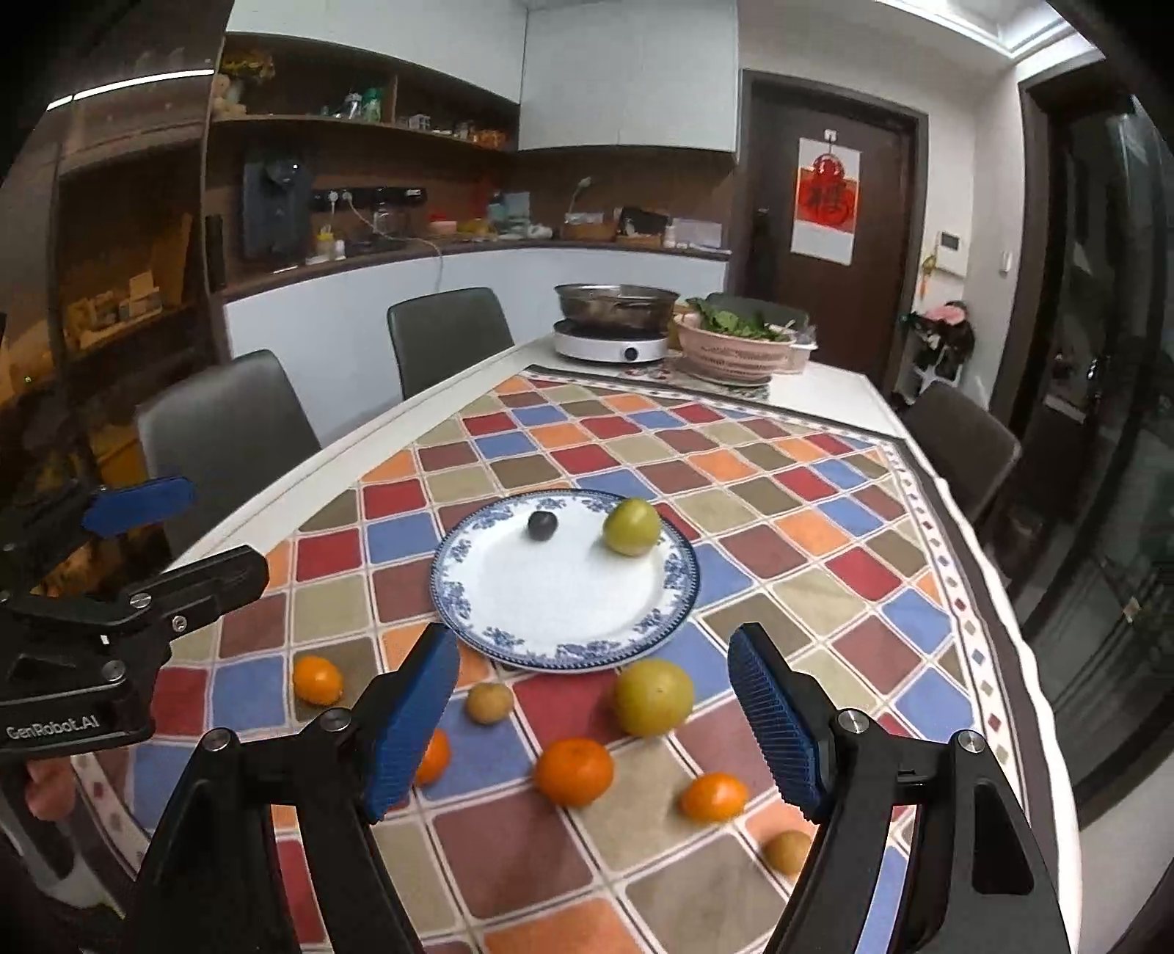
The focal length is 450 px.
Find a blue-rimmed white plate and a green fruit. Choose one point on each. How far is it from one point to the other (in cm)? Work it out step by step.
Blue-rimmed white plate: pixel (514, 646), depth ≈ 29.3 cm
Green fruit: pixel (632, 527), depth ≈ 37.0 cm
Difference in the image plane ≈ 11.5 cm
Depth difference = 37.0 − 29.3 = 7.7 cm
Straight-line distance = √(difference in the image plane² + depth difference²) = √(11.5² + 7.7²) = 13.8 cm
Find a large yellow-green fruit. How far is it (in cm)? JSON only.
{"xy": [654, 696], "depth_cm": 23.1}
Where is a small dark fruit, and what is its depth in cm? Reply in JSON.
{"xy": [541, 525], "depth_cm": 39.7}
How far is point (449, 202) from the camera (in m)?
1.74
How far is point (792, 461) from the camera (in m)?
0.57
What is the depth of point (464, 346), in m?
1.01
